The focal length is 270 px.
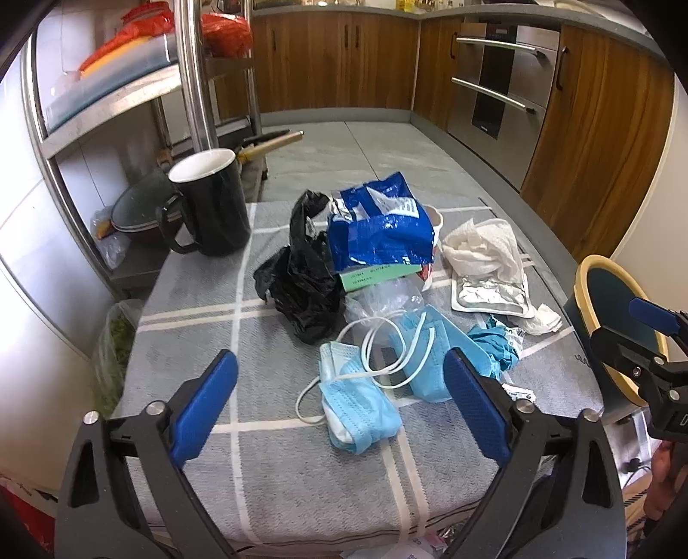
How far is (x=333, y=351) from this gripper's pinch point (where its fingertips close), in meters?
0.074

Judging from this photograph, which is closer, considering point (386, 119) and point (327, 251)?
point (327, 251)

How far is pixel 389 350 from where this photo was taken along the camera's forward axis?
232mm

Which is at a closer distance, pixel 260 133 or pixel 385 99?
pixel 260 133

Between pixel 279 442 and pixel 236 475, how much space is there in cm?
4.6

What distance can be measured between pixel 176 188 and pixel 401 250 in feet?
0.768

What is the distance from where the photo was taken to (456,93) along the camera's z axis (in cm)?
89.9

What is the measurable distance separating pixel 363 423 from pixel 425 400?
0.058 m

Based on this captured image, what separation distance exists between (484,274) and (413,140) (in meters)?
1.246

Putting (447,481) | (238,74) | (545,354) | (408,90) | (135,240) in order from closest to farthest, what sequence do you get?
1. (447,481)
2. (545,354)
3. (135,240)
4. (238,74)
5. (408,90)

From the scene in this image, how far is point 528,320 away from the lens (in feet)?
0.748

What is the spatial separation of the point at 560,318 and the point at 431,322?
20.3 centimetres

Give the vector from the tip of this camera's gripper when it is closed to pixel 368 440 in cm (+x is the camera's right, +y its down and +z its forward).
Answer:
(1.9, 7.3, 2.5)

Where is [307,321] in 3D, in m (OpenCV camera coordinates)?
(-0.029, 0.035, 0.229)

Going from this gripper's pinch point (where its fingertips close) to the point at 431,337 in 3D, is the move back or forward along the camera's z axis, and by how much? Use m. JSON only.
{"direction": "forward", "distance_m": 0.041}

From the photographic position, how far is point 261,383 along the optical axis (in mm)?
206

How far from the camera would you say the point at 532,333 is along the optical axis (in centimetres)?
22.5

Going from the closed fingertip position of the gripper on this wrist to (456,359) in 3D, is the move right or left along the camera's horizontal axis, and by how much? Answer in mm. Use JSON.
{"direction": "right", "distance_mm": 48}

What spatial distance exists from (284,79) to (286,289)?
1.512 meters

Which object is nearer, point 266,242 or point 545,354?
point 545,354

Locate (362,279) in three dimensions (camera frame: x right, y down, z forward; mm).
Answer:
(18, -2, 223)

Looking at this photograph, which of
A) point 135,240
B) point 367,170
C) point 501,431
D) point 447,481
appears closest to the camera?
point 501,431

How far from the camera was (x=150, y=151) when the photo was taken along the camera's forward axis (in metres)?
0.624

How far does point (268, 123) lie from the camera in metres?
1.353

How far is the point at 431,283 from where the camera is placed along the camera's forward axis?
273 millimetres

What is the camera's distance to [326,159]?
3.341 ft

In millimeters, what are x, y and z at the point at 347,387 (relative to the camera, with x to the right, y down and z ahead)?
(5, 76, 180)
